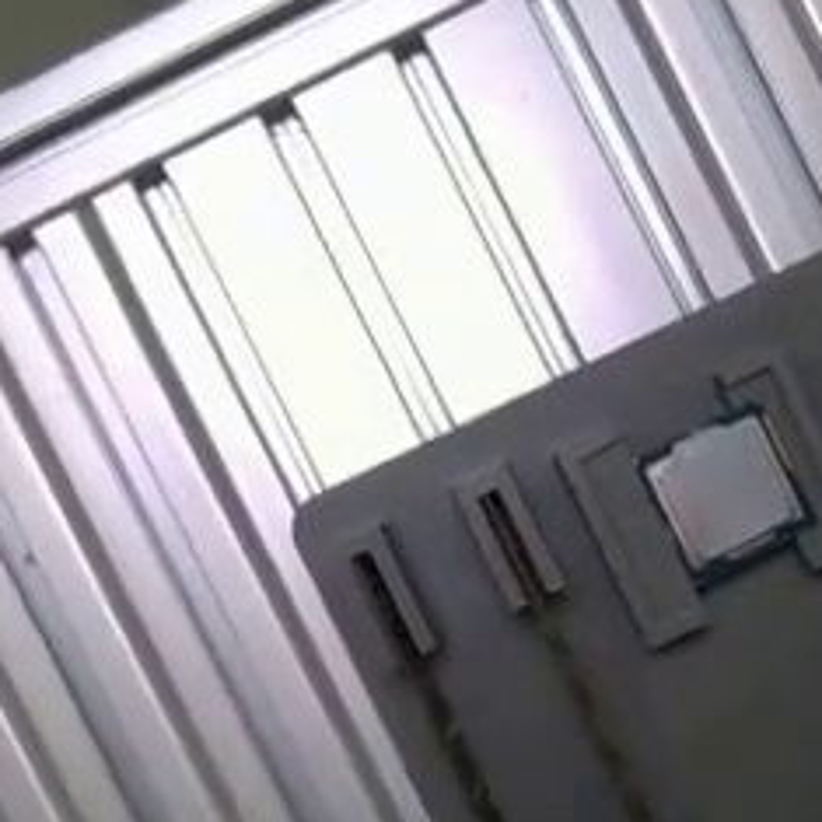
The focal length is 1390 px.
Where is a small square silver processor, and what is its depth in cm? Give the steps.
Position in the image: (722, 480)
Edges: (666, 520), (782, 462)
Size in pixels = sqrt((782 - 666)^2 + (520 - 462)^2) = 130 px
Physical size ≈ 3.3 cm
Depth = focal length * physical size / size in pixels = 1390 * 3.3 / 130 = 35.3 cm
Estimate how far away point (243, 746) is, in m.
0.379
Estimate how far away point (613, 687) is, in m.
0.369
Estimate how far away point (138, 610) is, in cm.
37.8
